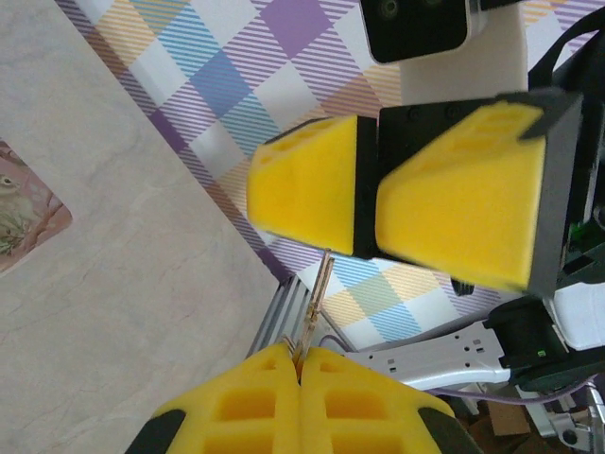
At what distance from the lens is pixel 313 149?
0.131m

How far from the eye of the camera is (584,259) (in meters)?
0.214

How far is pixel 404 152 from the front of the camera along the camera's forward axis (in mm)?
155

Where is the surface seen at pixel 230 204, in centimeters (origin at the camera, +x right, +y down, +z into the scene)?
(-14.1, -4.9, 78.3)

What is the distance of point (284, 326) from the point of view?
69.6 centimetres

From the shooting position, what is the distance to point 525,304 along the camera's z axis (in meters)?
0.431

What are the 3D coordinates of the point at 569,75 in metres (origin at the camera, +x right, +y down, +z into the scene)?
(0.133, -0.075, 0.180)

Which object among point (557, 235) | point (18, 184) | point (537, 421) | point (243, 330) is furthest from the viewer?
point (537, 421)

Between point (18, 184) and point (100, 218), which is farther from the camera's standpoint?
point (100, 218)

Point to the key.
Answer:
(317, 294)

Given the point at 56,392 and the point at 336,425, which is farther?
the point at 56,392

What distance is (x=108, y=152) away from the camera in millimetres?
543

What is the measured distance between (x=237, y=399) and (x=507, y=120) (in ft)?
0.318

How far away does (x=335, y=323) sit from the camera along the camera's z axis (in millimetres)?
860

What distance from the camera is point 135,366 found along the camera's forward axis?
0.423m

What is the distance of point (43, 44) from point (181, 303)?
16.86 inches

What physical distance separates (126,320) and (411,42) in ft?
1.406

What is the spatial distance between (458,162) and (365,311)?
30.99 inches
